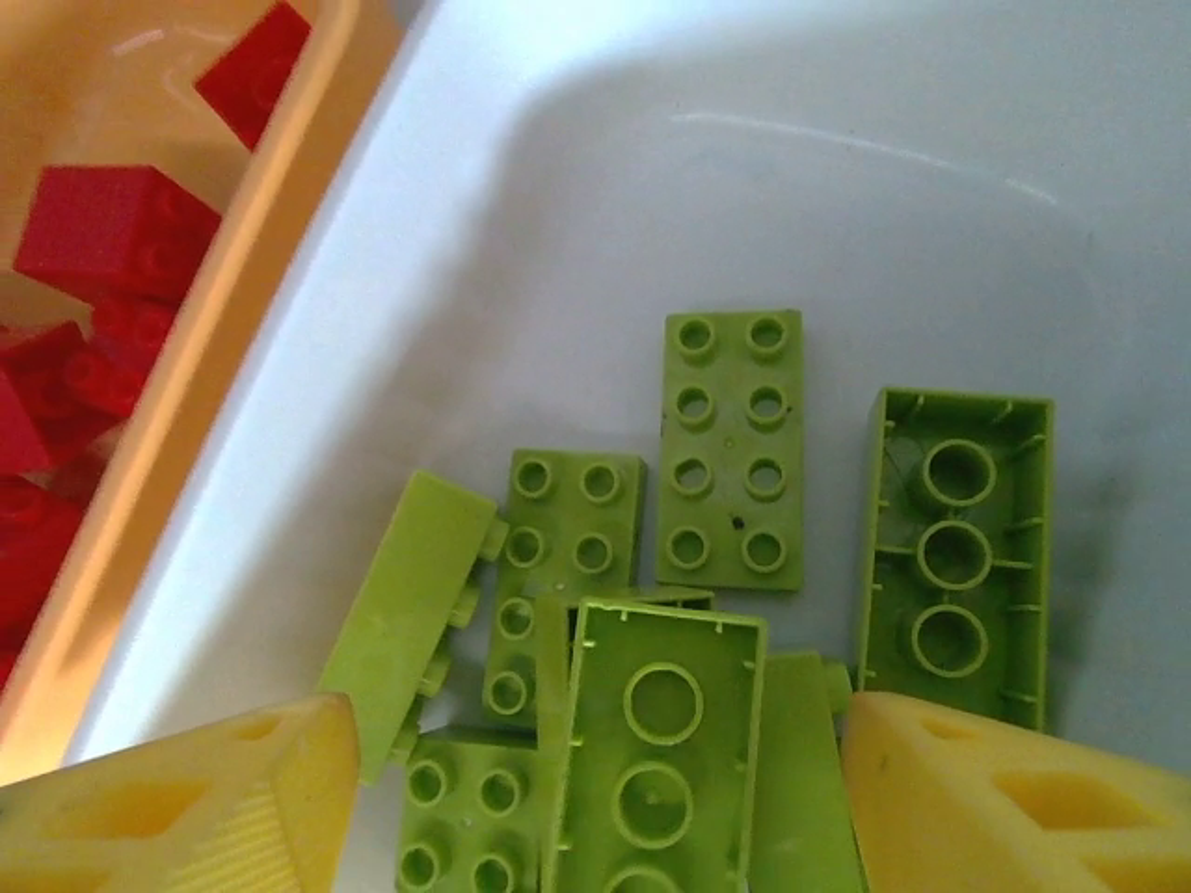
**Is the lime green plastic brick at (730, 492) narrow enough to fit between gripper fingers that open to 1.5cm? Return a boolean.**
False

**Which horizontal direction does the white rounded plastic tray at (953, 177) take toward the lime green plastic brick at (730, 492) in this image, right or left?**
left

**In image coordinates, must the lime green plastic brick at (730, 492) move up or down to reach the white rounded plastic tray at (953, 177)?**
up

